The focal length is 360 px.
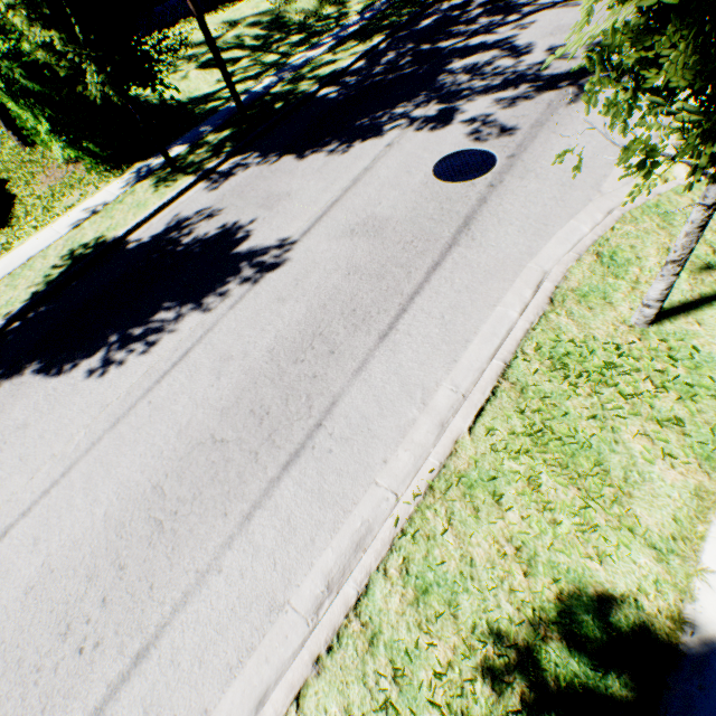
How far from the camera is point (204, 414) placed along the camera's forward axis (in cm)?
482

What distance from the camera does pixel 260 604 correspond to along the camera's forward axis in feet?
11.0

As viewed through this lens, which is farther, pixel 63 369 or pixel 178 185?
pixel 178 185

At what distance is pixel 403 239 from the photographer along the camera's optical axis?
5844 millimetres

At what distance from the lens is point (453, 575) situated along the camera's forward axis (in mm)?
3012

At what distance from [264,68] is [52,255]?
10.7 m

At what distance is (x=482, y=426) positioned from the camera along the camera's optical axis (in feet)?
12.0

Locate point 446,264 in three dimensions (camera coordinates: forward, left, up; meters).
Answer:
(5.28, -1.31, 1.38)

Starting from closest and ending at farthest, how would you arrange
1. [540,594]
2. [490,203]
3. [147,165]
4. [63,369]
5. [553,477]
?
1. [540,594]
2. [553,477]
3. [490,203]
4. [63,369]
5. [147,165]

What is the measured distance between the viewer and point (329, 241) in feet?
20.8

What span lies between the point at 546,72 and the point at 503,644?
10.3 meters

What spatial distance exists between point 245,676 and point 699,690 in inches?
131

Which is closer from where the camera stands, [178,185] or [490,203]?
[490,203]

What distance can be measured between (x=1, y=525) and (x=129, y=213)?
7365 millimetres

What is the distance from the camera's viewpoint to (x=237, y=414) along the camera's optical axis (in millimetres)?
4676

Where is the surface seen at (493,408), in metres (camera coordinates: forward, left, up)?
(3.74, -1.42, -0.53)

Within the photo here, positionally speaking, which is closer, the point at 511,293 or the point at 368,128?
the point at 511,293

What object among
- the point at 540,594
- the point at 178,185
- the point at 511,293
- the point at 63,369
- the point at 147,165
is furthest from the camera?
the point at 147,165

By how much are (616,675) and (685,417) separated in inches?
85.4

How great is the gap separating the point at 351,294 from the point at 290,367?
1.46 meters

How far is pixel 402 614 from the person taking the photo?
2949 mm

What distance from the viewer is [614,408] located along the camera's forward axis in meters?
3.43

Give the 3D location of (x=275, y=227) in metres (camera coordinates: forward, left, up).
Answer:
(7.04, 1.62, 2.56)
